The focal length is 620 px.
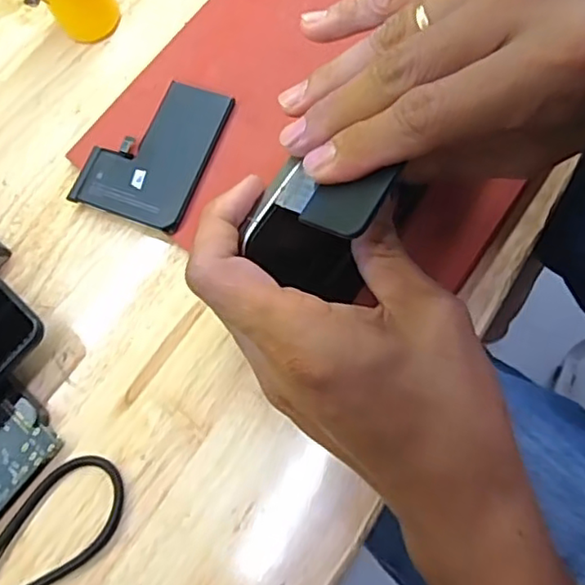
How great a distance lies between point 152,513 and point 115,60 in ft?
0.746

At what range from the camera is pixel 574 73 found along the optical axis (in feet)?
0.534

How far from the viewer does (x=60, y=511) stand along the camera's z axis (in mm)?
275

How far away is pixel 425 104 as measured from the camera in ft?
0.600

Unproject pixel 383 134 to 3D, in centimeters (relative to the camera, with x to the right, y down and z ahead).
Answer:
(2.9, -5.1, 19.3)

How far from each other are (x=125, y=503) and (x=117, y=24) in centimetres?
24.7

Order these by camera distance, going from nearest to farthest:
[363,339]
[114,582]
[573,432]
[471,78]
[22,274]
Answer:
1. [471,78]
2. [363,339]
3. [114,582]
4. [22,274]
5. [573,432]

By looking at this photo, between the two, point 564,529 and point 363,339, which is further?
point 564,529

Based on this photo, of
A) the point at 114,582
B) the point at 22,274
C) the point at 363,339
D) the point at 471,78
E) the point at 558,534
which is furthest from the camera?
the point at 558,534

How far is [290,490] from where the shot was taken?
0.884 feet

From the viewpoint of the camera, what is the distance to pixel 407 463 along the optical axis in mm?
214

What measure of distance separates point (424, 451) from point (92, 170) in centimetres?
19.8

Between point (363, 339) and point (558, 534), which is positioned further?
point (558, 534)

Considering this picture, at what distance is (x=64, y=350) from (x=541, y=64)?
233 mm

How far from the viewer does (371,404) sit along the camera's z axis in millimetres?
208

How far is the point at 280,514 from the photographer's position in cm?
26.8

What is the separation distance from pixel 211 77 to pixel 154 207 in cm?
7.6

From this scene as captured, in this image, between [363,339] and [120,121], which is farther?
[120,121]

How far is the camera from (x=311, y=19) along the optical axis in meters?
0.221

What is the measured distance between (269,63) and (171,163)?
73mm

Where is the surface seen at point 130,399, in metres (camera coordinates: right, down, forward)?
(-0.072, 0.044, 0.284)

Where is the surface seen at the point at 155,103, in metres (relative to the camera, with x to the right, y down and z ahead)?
(-0.071, -0.098, 0.306)

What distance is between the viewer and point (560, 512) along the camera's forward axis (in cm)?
37.1
